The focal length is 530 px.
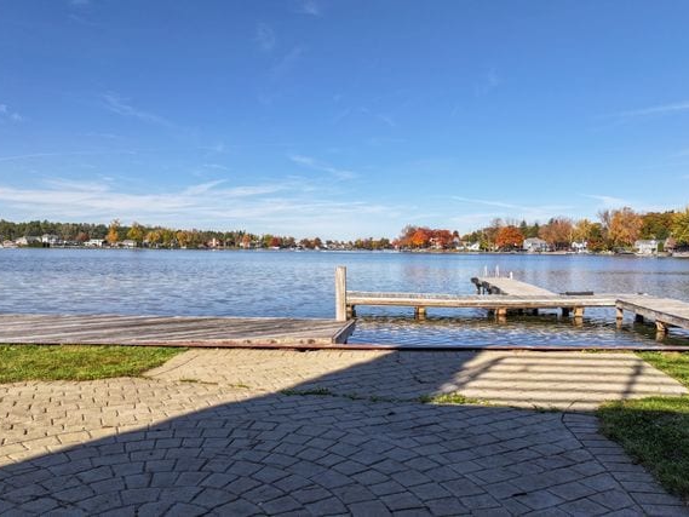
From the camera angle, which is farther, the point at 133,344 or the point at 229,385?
the point at 133,344

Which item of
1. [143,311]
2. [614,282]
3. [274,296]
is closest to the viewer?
[143,311]

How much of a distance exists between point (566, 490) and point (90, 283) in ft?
125

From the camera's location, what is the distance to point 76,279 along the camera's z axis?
40971 mm

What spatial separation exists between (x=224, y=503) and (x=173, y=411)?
8.13 feet

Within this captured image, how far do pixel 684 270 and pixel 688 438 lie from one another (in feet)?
229

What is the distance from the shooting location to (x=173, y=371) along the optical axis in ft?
26.1

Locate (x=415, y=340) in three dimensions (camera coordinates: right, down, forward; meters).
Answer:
(2.31, 2.66, 17.01)

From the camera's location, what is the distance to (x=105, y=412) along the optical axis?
577cm

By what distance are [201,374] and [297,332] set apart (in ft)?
12.9

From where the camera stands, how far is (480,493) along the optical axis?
3745mm

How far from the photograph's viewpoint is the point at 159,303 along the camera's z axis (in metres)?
26.4

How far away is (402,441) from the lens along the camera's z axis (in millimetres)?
4804

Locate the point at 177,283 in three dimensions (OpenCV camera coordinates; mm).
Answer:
(-11939, 1835, 37965)

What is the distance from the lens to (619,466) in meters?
4.23

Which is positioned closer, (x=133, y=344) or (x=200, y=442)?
(x=200, y=442)

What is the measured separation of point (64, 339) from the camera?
10.7m

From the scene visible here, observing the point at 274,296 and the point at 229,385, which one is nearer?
the point at 229,385

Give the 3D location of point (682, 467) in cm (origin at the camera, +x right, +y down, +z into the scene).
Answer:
(263, 163, 407)

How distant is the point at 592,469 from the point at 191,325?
416 inches

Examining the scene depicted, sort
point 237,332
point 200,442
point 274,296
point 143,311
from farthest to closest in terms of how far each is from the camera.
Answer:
point 274,296 → point 143,311 → point 237,332 → point 200,442

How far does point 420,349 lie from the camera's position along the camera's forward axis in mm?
9495

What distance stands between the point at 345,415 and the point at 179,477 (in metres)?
2.04
